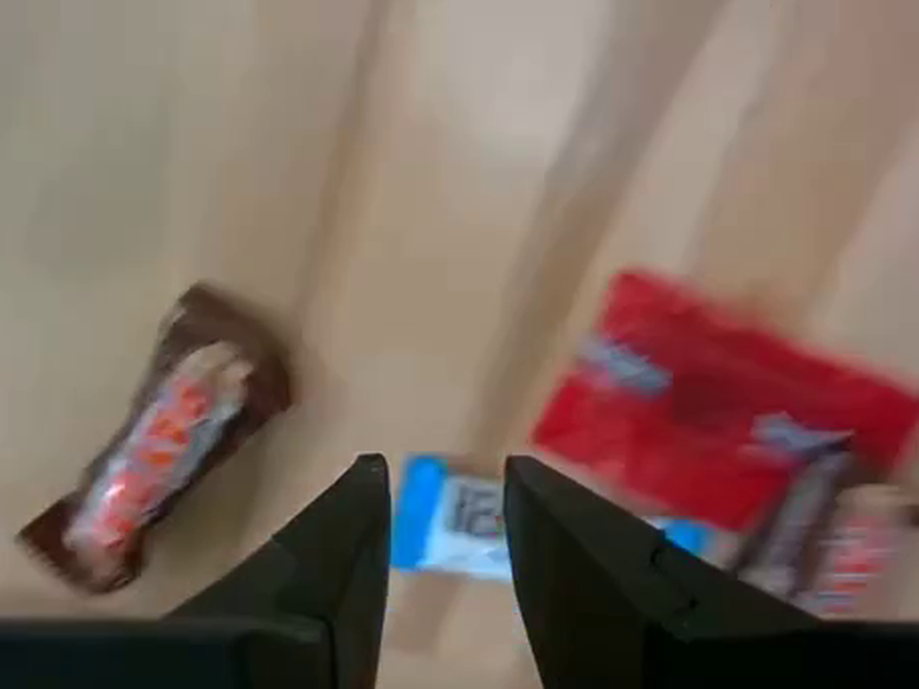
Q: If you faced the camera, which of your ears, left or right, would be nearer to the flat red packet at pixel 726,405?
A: left
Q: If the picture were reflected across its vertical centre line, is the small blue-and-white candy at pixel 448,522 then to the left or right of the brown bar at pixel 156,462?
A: left
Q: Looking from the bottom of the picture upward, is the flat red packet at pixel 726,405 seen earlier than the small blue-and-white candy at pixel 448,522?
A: no
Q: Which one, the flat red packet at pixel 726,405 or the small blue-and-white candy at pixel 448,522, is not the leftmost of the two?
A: the flat red packet
